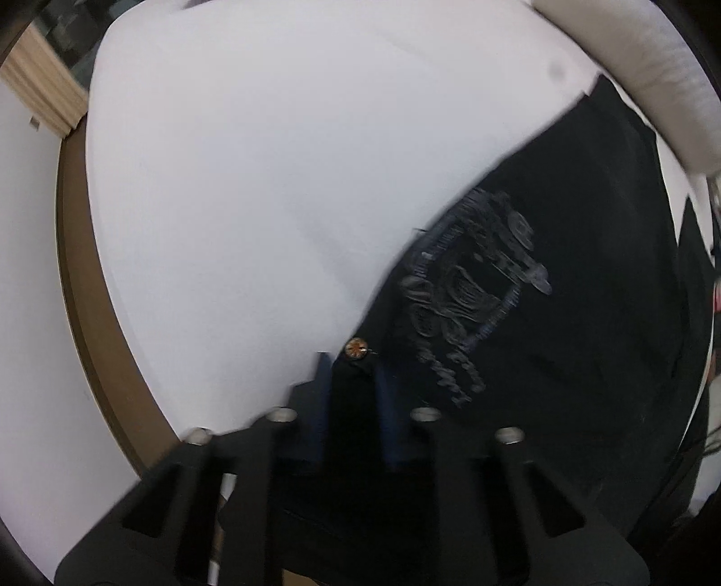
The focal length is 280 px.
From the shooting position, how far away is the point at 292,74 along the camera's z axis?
18.9 centimetres

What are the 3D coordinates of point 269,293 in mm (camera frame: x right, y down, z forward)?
(-52, 1, 156)

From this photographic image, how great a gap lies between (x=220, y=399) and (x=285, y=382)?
45 millimetres

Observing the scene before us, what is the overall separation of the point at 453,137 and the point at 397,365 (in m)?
0.171

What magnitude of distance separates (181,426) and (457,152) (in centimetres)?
27.7

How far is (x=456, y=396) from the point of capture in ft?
0.449

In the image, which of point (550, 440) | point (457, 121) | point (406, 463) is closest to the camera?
point (406, 463)

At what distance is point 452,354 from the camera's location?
0.139 m

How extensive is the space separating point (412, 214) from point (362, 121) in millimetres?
84

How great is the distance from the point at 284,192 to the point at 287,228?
1.01 inches

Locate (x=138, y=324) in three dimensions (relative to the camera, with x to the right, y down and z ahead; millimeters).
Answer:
(-156, 23, 149)

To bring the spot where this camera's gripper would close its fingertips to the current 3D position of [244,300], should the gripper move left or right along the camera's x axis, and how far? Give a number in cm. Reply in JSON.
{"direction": "left", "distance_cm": 6.7}

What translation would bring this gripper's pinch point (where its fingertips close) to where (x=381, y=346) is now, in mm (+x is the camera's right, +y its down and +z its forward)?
(11, -7, 10)

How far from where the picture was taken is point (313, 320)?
155 millimetres

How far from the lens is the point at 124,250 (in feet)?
0.511

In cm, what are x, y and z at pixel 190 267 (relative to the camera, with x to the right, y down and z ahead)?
(-10.9, -1.6, 15.5)

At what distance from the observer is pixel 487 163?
179mm

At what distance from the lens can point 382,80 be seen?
0.192 meters

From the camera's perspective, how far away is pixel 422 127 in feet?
0.598

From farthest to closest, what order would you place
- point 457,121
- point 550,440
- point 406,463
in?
point 457,121 → point 550,440 → point 406,463

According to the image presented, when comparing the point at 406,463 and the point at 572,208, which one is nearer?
the point at 406,463

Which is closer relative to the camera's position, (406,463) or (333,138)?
(406,463)

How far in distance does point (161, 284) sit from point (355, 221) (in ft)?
0.447

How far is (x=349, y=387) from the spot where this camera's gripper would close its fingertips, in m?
0.013

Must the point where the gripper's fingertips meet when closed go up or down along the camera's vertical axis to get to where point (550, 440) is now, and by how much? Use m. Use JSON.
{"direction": "down", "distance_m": 0.060}

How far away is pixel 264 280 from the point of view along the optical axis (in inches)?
6.16
